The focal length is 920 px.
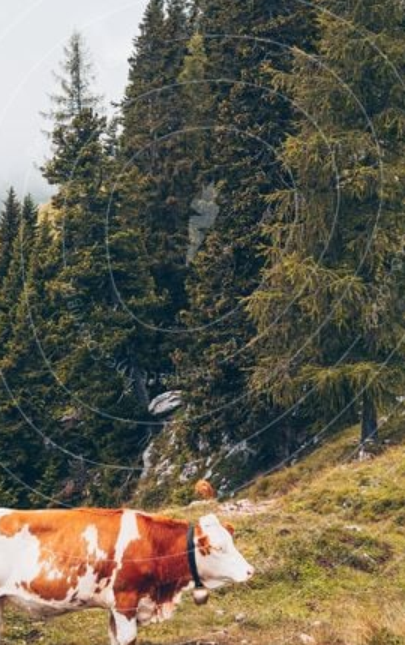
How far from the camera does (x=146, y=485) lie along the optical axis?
31.4 m

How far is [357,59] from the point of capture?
23.3 metres

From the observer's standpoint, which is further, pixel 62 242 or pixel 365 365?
pixel 62 242

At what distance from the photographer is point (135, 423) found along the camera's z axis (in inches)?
1396

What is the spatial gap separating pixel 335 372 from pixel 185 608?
10.0 meters

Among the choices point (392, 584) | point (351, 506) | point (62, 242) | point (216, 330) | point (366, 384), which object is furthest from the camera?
point (62, 242)

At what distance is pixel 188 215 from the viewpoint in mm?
39129

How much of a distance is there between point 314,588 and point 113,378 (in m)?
22.5

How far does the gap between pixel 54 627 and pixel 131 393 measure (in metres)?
23.9

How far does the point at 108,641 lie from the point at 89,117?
29.7m

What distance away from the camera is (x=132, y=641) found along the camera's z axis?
10.3 m

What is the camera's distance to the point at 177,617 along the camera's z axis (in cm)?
1260

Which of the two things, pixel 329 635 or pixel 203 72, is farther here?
pixel 203 72

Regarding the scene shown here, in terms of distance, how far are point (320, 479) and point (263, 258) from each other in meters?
10.5

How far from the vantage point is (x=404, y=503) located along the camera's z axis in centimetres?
1731

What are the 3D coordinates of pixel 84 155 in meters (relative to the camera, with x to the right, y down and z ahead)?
(-4.82, -6.85, 37.14)

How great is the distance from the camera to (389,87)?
923 inches

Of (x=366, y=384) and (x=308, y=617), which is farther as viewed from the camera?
(x=366, y=384)

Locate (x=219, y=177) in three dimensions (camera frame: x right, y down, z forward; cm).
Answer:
(60, -508, 3187)

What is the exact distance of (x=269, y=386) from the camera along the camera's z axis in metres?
24.2

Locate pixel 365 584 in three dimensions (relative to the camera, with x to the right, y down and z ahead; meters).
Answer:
(2.37, 3.80, 13.63)

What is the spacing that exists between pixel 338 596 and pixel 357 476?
6641 mm

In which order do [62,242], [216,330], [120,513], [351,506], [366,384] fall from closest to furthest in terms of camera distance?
[120,513] < [351,506] < [366,384] < [216,330] < [62,242]
